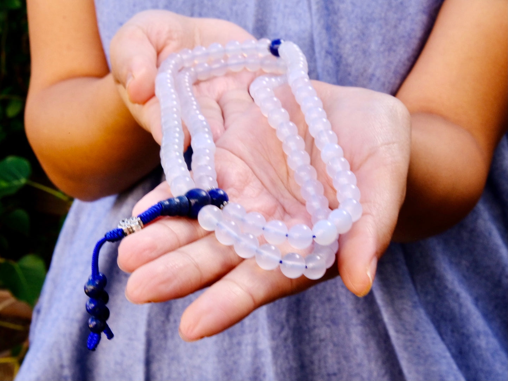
### I'm about to grab the mala bead necklace near (204, 173). How wide is it? Measure in metres. Answer in JSON.
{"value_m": 0.130}

